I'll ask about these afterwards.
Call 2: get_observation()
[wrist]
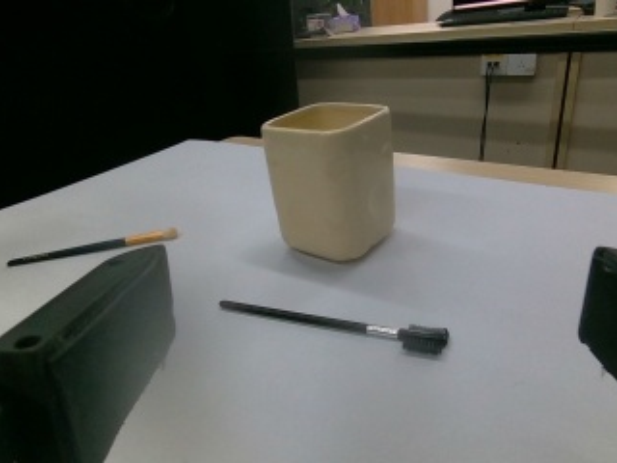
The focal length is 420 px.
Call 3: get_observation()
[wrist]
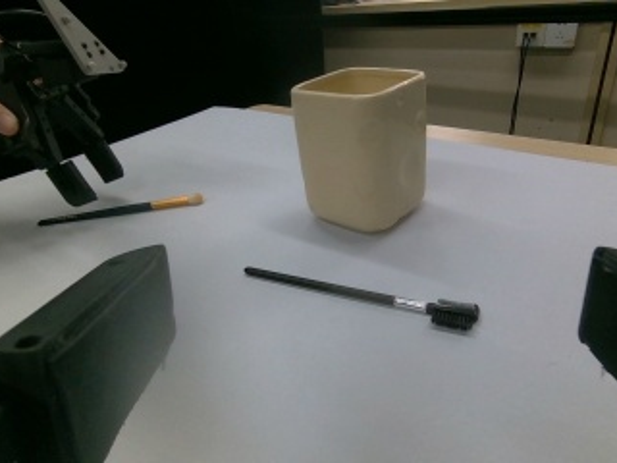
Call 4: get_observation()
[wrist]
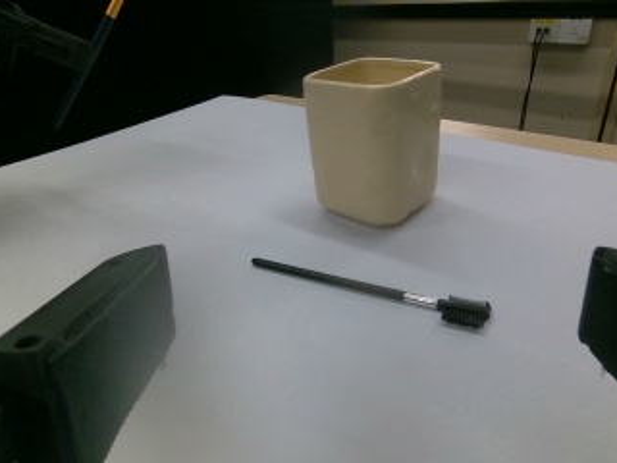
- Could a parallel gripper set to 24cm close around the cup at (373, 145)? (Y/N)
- Y
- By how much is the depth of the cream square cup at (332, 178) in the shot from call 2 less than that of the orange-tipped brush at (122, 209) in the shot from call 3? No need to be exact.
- 11cm
